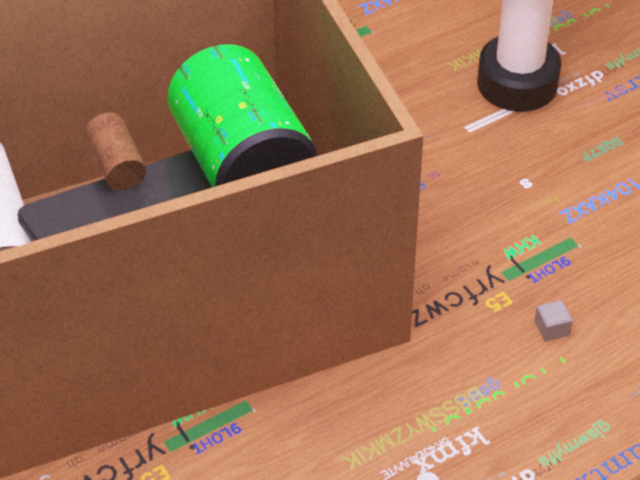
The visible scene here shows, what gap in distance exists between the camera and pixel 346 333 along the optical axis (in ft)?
3.885

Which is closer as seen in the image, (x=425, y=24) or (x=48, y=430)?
(x=48, y=430)

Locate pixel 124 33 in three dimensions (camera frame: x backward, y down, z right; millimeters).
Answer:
(-1233, -157, -149)

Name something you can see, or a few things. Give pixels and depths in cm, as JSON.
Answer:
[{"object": "block", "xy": [553, 320], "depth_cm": 121.1}, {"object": "can", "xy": [235, 115], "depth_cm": 108.5}]

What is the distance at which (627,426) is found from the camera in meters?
1.173

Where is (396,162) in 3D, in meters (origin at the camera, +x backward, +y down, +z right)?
(-1.067, -0.051, 0.050)

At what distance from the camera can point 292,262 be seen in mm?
1100

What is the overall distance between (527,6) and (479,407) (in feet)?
1.119

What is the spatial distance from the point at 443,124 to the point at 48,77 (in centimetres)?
34.4

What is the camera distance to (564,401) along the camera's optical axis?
1.188 meters

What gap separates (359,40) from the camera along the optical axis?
1.120 meters

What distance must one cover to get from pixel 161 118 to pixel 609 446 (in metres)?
0.443

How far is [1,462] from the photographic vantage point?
113.2 centimetres

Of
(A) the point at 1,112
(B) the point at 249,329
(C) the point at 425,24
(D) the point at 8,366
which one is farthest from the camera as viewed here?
(C) the point at 425,24

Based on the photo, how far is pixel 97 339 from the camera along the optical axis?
1077mm

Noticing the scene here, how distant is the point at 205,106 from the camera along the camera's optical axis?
3.621 feet

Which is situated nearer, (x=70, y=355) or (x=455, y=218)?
(x=70, y=355)

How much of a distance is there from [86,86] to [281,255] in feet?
0.859
